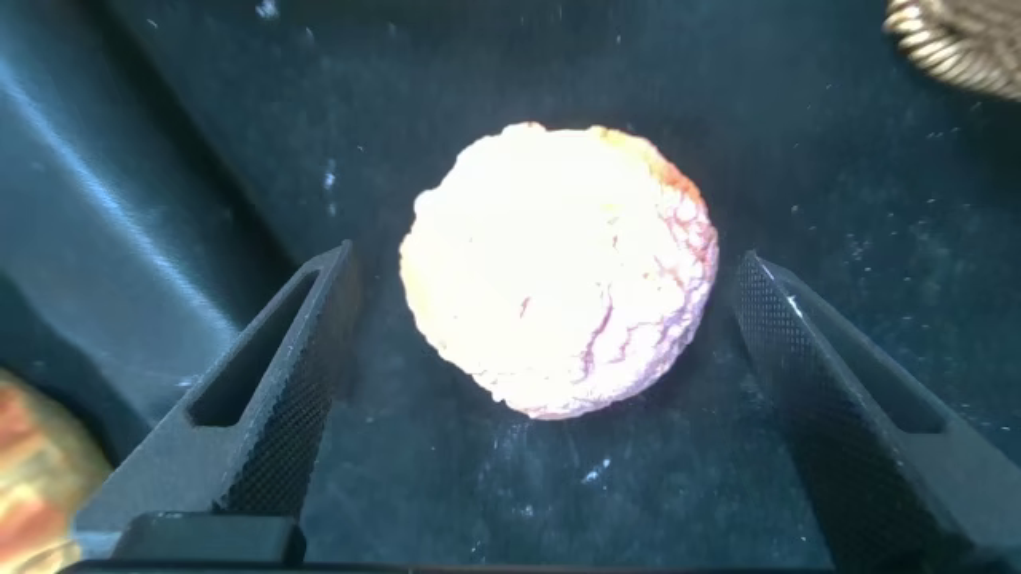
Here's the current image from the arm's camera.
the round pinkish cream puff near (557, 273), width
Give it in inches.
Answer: Around 2.8 inches across.
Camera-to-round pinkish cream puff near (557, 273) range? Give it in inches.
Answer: It's roughly 4.1 inches from the lens.
